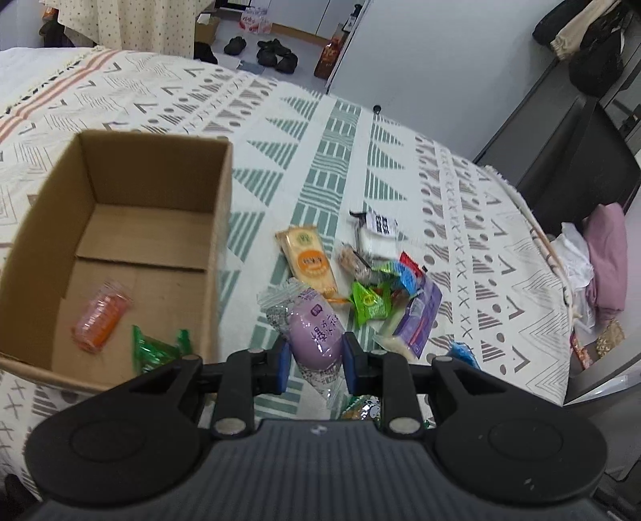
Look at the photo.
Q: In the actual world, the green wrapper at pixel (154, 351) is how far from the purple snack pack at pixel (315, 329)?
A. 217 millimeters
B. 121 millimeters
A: B
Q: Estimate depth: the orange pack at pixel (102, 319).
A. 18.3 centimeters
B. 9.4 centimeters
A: A
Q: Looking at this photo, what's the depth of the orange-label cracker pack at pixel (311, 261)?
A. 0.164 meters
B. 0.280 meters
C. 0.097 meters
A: B
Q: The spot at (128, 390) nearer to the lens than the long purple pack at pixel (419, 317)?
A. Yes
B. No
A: A
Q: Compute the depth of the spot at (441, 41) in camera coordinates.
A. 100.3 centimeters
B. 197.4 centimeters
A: A
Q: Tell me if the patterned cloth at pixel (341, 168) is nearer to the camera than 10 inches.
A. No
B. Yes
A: A
